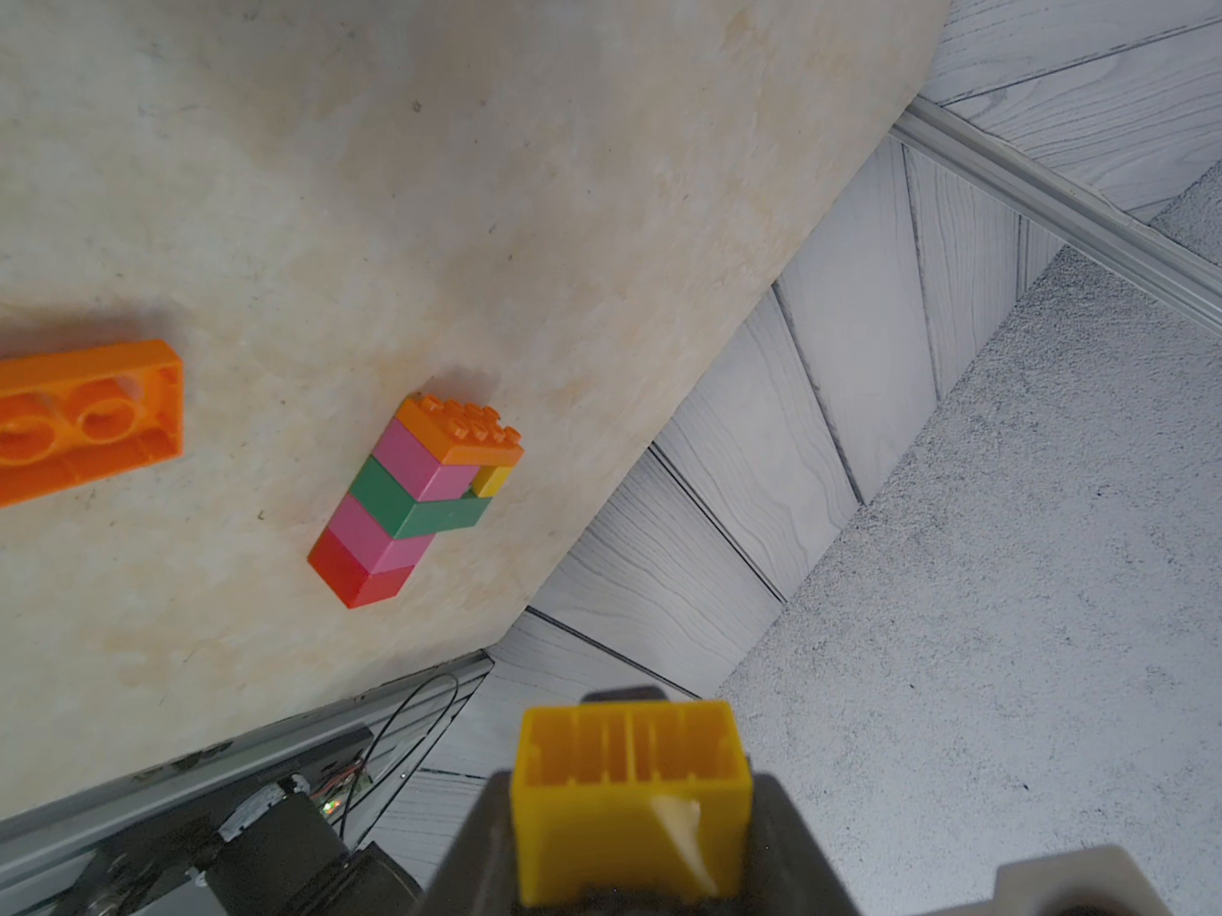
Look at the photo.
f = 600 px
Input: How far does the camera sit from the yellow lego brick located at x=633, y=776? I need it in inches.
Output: 3.3 inches
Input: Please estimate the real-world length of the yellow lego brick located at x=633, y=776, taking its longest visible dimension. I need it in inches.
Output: 1.3 inches
